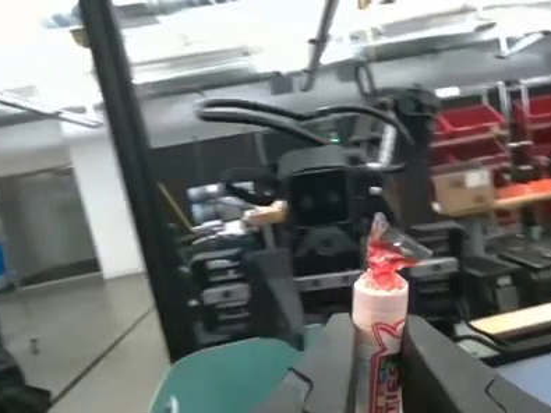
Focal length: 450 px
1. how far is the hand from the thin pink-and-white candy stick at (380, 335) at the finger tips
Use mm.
Distance is 14 mm.
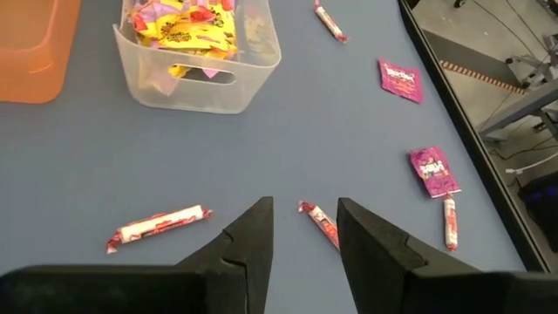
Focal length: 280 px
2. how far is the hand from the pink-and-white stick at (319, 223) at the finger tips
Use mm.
Distance is 186 mm.
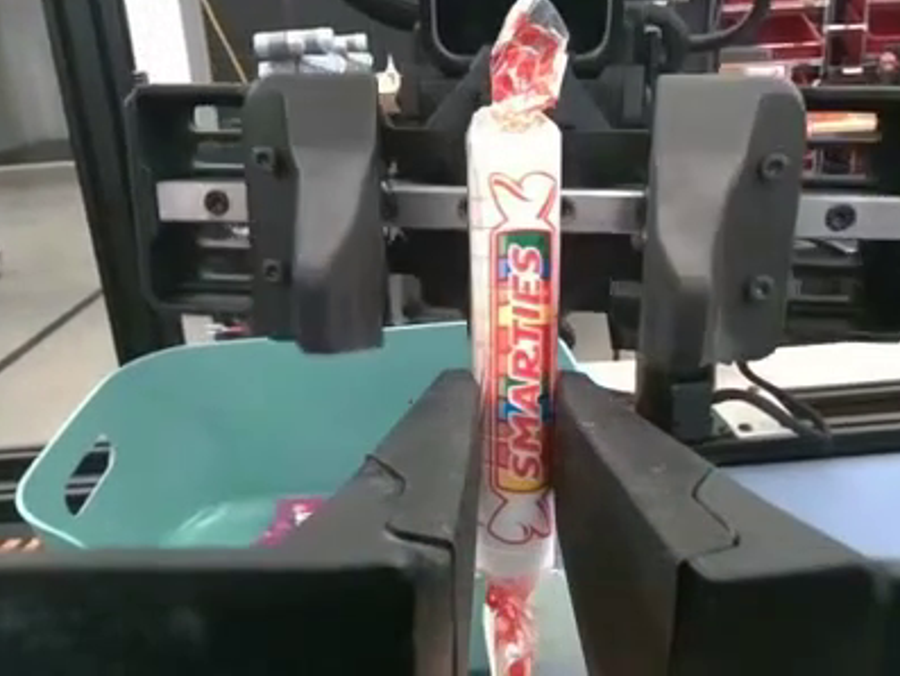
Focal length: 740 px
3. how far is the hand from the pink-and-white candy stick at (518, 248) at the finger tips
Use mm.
Distance is 24 mm.
